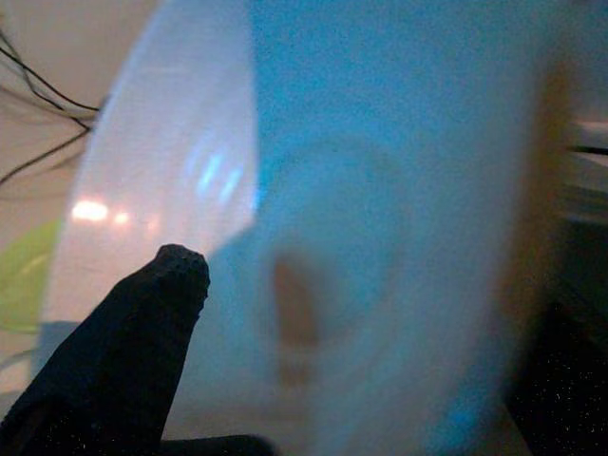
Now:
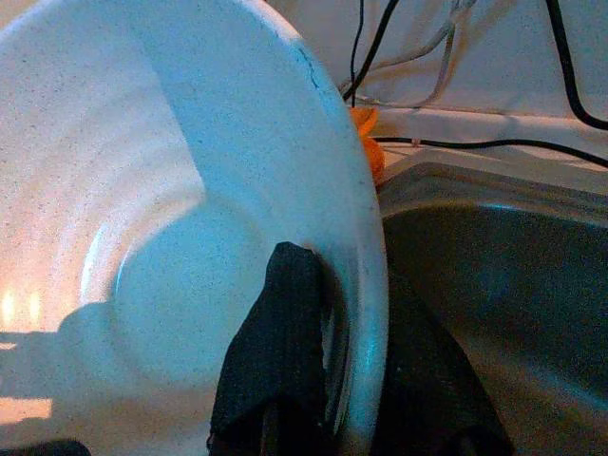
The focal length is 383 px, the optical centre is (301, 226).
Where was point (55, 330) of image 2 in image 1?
hidden
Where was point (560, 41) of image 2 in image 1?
out of view
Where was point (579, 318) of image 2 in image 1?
out of view
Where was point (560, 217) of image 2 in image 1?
out of view
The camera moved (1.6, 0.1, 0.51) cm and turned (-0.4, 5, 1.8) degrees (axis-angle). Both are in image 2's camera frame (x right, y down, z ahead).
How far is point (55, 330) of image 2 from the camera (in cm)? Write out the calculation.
Match in image 1: hidden, so can't triangulate
Depth by eye: about 14.0 cm
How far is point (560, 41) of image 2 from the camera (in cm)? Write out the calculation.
Match in image 1: out of view, so can't triangulate
Depth by eye: about 31.1 cm
